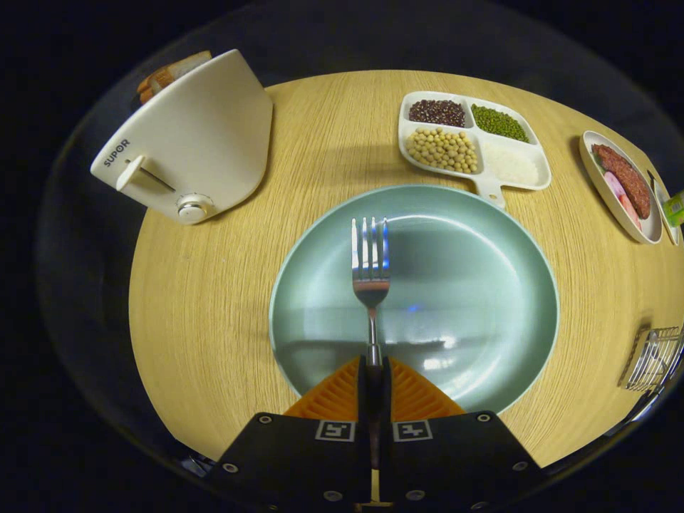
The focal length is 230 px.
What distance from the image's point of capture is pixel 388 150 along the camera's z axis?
0.211 meters

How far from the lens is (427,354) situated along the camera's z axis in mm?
150

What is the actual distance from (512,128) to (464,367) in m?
0.294

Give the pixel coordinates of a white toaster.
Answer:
(192, 146)

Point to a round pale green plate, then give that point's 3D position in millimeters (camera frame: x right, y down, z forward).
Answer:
[484,285], at (106, 24, 151)

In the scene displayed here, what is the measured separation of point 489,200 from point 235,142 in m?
0.217

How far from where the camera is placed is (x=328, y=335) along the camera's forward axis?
0.535ft

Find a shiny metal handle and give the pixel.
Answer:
(640, 410)

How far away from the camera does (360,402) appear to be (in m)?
0.085

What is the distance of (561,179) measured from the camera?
0.522ft

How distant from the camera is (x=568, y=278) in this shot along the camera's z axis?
5.42 inches

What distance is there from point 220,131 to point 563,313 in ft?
1.126

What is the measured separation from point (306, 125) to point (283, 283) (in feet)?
0.758

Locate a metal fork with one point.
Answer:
(370, 265)

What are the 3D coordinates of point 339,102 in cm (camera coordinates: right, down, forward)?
(-1.4, -24.2, 25.5)

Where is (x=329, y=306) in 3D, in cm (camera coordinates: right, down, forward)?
(-1.0, 4.2, 16.9)

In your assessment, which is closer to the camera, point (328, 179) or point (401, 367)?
point (401, 367)

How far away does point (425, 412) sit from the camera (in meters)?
0.072

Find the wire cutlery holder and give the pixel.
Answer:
(655, 356)

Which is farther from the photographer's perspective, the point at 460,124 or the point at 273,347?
the point at 460,124

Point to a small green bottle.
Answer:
(683, 205)

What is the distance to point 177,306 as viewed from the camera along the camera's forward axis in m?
0.216

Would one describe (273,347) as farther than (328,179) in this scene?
No
